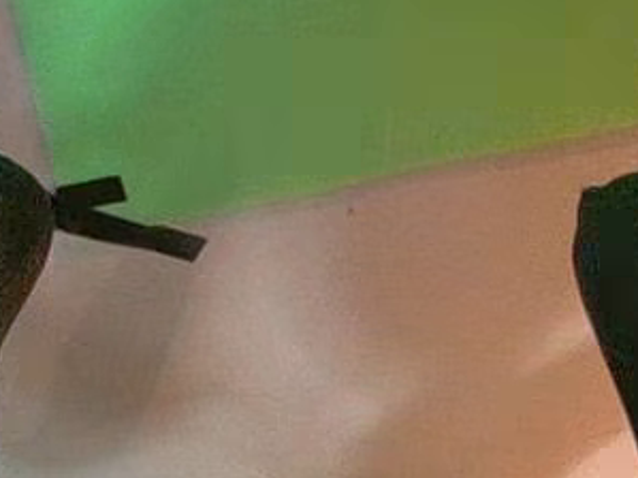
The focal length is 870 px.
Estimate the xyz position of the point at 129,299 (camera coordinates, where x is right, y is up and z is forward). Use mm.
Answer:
(-106, -33, 484)

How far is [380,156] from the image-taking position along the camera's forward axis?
475 millimetres

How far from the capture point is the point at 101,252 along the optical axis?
45.4cm

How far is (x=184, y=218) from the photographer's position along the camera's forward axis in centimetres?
45.7

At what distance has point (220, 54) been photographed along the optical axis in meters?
0.397

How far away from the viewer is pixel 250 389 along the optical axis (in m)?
0.580

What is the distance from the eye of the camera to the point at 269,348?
557mm

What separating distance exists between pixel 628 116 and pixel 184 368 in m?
0.302

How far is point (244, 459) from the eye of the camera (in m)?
0.641

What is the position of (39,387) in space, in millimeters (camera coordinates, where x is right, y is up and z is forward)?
(-163, -86, 508)

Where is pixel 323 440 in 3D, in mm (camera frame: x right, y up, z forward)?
(1, -145, 661)

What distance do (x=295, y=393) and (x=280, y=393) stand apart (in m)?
0.011

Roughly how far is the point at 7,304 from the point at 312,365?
501mm

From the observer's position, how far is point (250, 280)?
507 millimetres

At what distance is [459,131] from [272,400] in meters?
0.230

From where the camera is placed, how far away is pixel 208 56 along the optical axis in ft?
1.299
